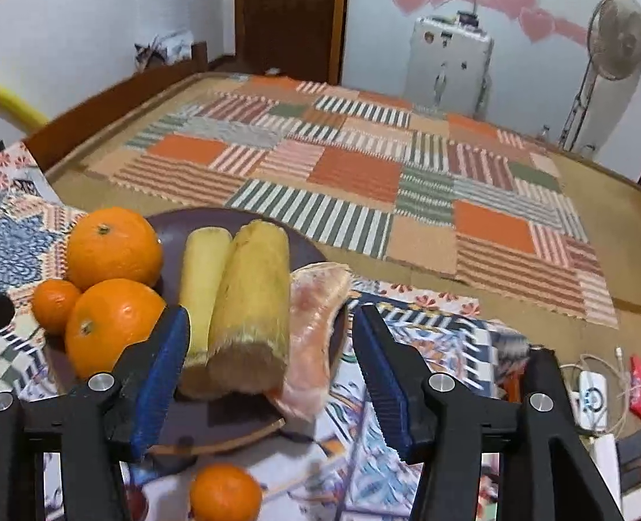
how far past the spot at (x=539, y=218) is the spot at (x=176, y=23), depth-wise 104 centimetres
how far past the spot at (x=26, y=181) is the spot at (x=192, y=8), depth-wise 133 centimetres
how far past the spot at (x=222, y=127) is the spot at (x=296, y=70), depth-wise 158 centimetres
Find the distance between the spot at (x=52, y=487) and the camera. 13 centimetres
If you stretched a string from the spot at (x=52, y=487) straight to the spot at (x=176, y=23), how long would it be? 240 centimetres
